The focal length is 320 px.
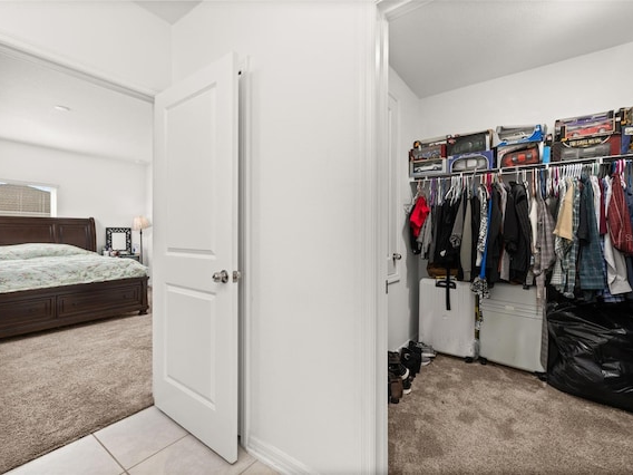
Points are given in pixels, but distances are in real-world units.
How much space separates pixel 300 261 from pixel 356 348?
44 centimetres

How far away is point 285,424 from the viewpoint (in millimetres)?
1511

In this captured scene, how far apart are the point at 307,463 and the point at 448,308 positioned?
6.20ft

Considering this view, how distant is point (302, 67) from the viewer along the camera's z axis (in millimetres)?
1455

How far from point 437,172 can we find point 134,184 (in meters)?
5.86

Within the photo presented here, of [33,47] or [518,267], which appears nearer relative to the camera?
[33,47]

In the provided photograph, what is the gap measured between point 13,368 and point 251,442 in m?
2.29

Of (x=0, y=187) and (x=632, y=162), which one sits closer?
(x=632, y=162)

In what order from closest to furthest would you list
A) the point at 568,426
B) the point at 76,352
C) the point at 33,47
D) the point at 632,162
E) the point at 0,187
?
the point at 33,47 → the point at 568,426 → the point at 632,162 → the point at 76,352 → the point at 0,187

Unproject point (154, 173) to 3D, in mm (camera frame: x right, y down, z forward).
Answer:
(-1000, -395, 1950)

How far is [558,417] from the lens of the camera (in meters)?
1.96

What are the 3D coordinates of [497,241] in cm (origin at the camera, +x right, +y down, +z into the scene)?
(142, 3, 256)

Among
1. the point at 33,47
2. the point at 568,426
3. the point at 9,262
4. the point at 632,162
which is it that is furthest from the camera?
the point at 9,262

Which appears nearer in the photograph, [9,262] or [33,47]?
[33,47]

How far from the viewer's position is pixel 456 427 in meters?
1.86

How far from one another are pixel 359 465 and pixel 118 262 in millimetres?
3968

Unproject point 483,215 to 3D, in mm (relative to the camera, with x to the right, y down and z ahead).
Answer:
(1352, -177, 2642)

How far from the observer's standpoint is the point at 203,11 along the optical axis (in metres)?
1.87

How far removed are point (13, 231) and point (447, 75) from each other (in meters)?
6.28

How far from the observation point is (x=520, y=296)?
2.57 m

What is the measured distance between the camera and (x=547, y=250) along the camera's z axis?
93.7 inches

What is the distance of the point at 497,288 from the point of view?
2.68m

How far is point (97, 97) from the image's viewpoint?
3371 millimetres
